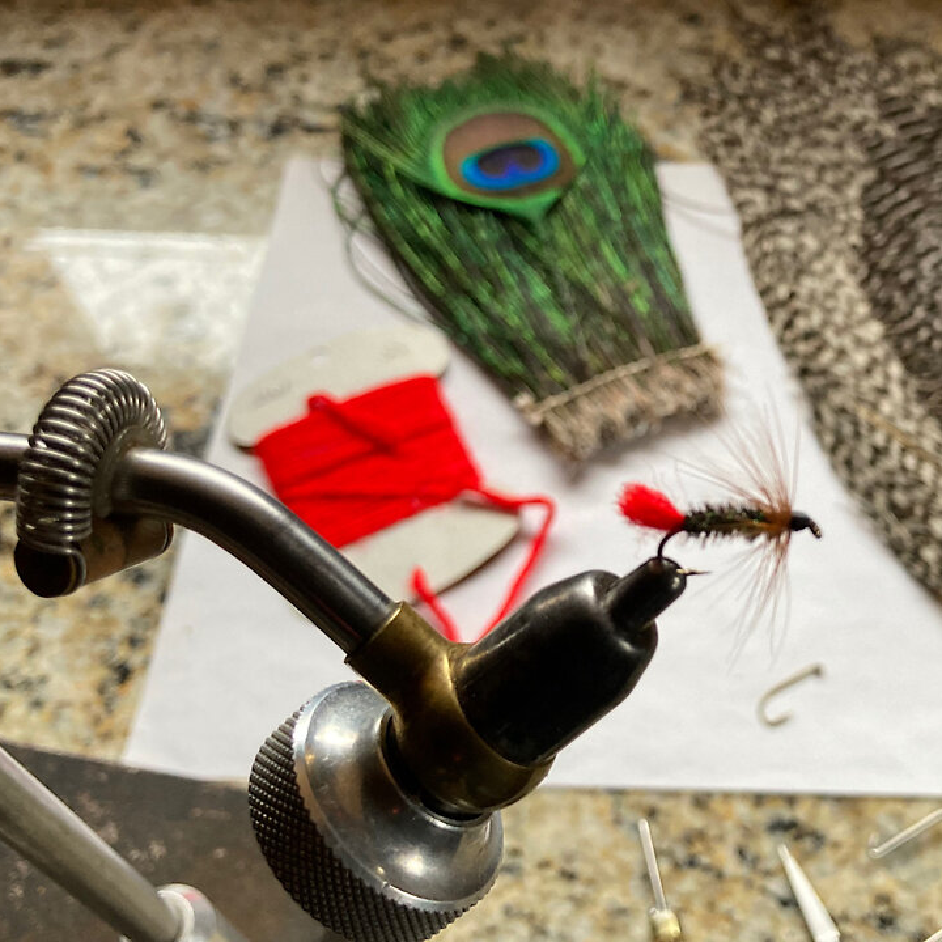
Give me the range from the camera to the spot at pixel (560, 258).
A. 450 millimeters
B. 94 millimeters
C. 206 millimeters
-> A
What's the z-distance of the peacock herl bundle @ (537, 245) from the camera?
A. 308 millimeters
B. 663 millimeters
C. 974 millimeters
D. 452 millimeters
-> D
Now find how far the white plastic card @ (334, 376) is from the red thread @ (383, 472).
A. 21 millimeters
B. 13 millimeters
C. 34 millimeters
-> C
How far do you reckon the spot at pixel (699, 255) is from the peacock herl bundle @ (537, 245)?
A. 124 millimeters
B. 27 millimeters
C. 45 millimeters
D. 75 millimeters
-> C
